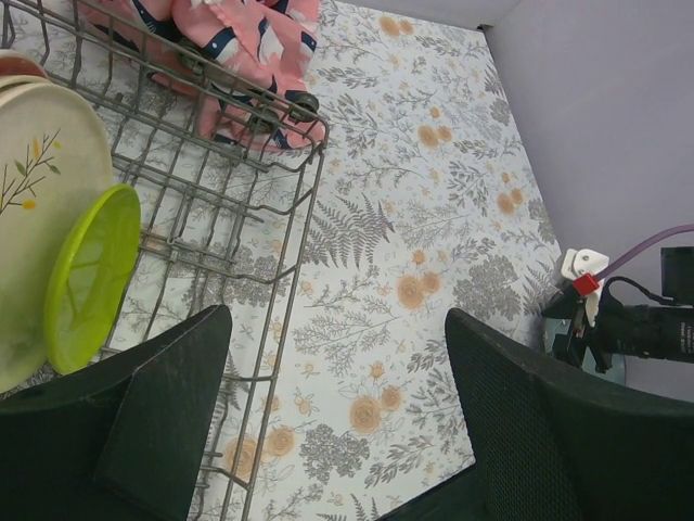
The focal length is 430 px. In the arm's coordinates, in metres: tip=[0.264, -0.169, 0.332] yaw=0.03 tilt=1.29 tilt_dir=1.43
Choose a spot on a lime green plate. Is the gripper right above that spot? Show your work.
Lime green plate: pixel (94, 265)
Where the gripper would land: (170, 383)
Offset right in the image ≈ -0.082 m
Offset up in the image ≈ 0.095 m
Image right, in the arm's axes = (cos(yaw), sin(yaw)) = (cos(0.03), sin(0.03)) = (1.000, 0.030)
Image up, in the arm's axes = (-sin(yaw), cos(yaw)) = (-0.030, 1.000)
Move = offset right × image right + offset up × image up = -0.082 × (1.000, 0.030) + 0.095 × (-0.030, 1.000) = (-0.085, 0.093) m
Goal = tip + move = (0.264, -0.169) + (-0.085, 0.093) = (0.179, -0.076) m
Length of the move = √((-0.085)² + 0.093²) = 0.126 m
Lined up (within 0.02 m)? 0.126 ≥ 0.02, so no
